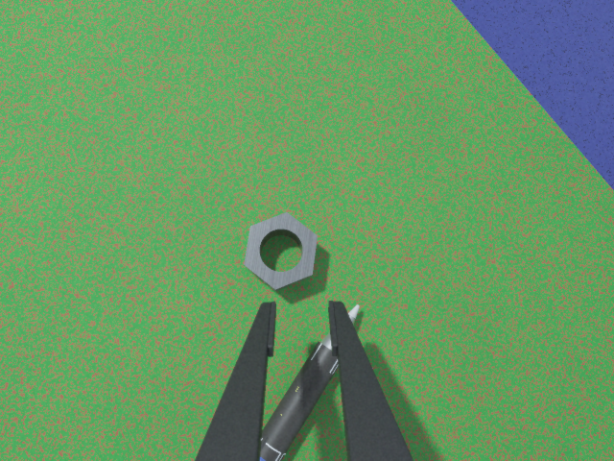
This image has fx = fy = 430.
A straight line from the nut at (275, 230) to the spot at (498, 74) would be six inches long.
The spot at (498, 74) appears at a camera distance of ten inches.
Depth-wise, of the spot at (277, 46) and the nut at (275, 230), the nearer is the nut at (275, 230).
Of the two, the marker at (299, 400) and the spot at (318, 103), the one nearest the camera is the marker at (299, 400).
